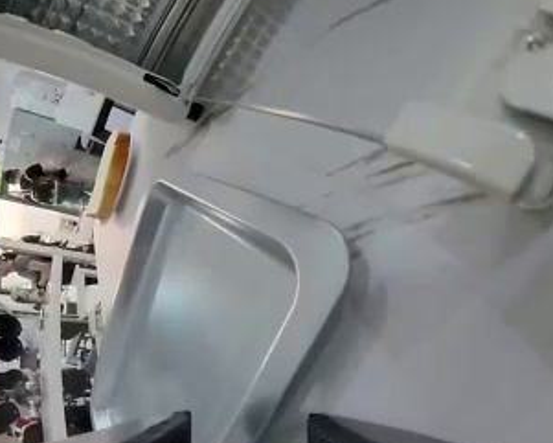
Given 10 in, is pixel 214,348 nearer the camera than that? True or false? True.
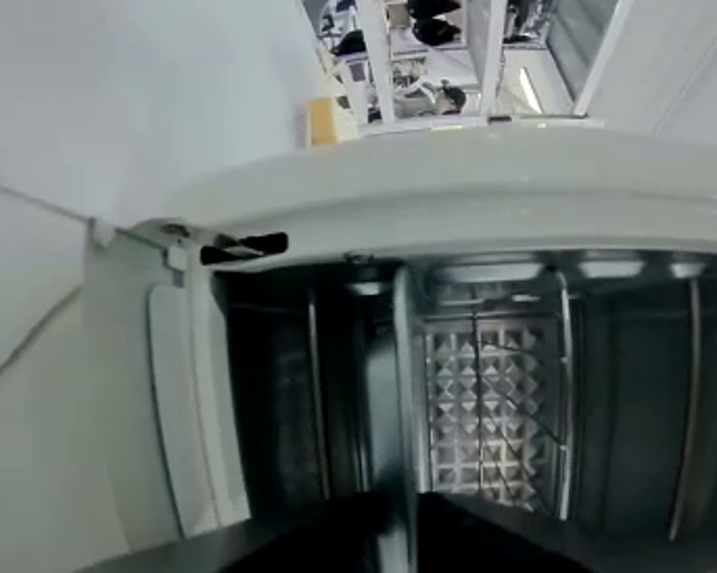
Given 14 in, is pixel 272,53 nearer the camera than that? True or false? True.
